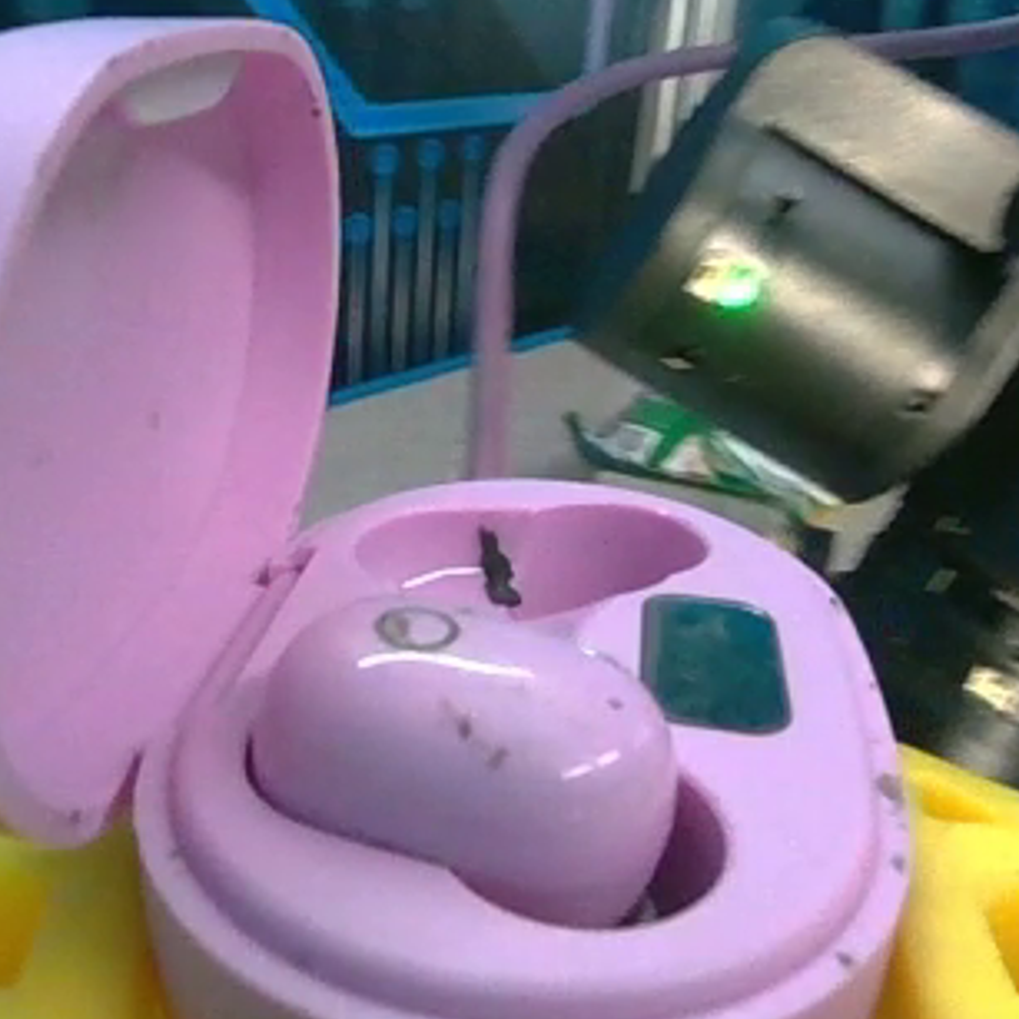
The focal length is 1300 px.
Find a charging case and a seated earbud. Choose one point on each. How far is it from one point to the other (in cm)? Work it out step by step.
Charging case: at (51, 413), depth ≈ 6.9 cm
Seated earbud: at (479, 745), depth ≈ 5.8 cm
Difference in the image plane ≈ 2.7 cm
Depth difference = 6.9 − 5.8 = 1.1 cm
Total distance = √(difference in the image plane² + depth difference²) = √(2.7² + 1.1²) = 2.9 cm
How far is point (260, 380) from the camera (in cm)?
9.7
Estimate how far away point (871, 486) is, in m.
0.22
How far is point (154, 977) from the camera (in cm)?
6.2
